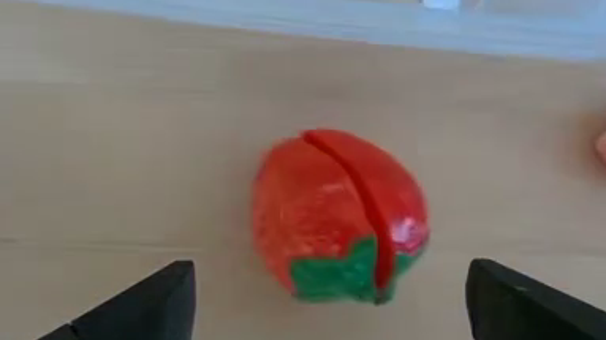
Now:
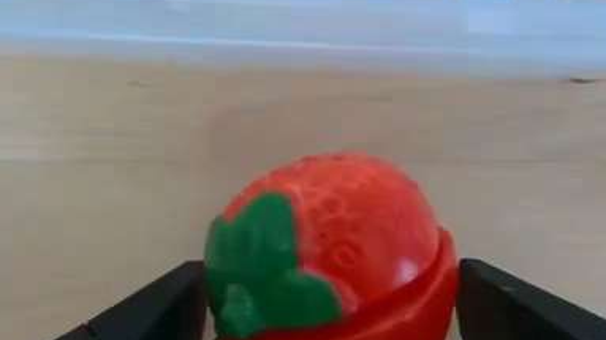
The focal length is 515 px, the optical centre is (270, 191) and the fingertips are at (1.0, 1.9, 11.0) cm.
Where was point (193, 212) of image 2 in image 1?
[207, 133]
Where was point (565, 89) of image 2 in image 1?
[486, 61]
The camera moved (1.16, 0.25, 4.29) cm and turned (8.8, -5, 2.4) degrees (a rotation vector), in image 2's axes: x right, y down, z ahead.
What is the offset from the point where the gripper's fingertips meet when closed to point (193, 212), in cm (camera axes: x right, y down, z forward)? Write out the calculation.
Match in image 1: (207, 133)
Lens distortion: small
With the camera's turn undone = (207, 133) rotated by (-8.8, 5, -2.4) degrees = (252, 214)
Shift in x = 252 - 193 = 59 px
Pixels from centre = 252 - 270 = -18 px
Depth = (focal length · move right - pixels from centre · move ahead) / shift = (515 · 1.16 - (-18) · 4.29) / 59 = (597.4 - (-77.22)) / 59 = 674.62 / 59 = 11.4 cm
Right of the camera = (x - centre x) · depth / focal length = (193 - 270) · 11.4 / 515 = -1.7 cm
Down from the camera = (y - centre y) · depth / focal length = (212 - 191) · 11.4 / 515 = 0.5 cm
From the fingertips = (right, down, depth) - fingertips = (-1.7, 0.5, 11.4) - (1.0, 1.9, 11.0) = (-2.7, -1.4, 0.4) cm
Between the fingers? maybe
